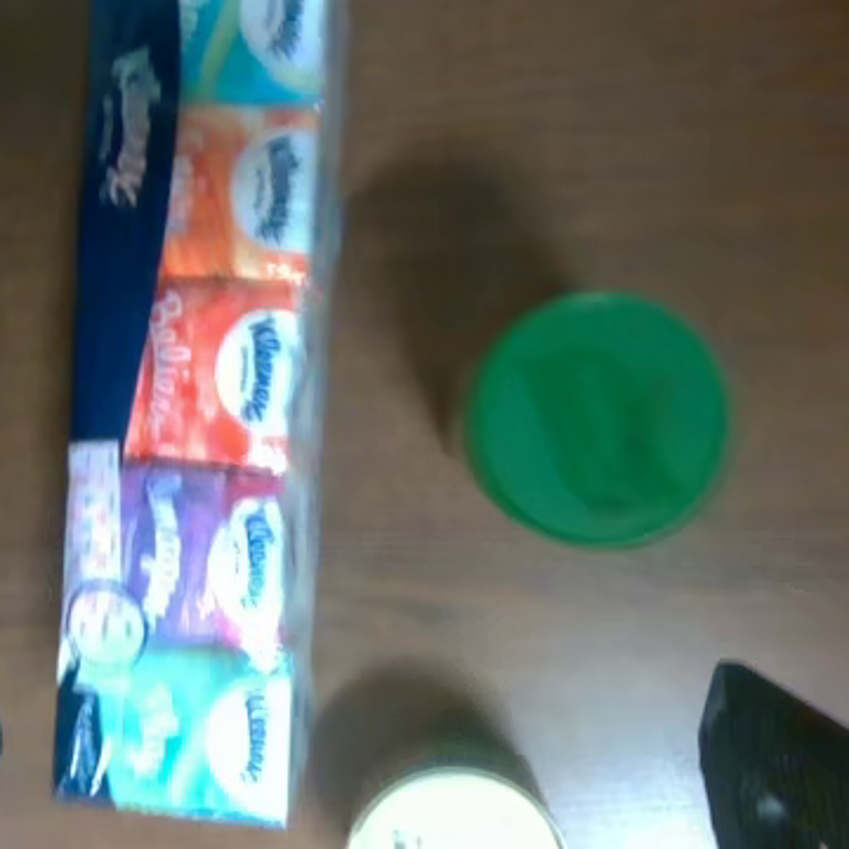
In reality, the green lid is 66 millimetres wide.
From the look of it, the green lid is 195 millimetres from the camera.
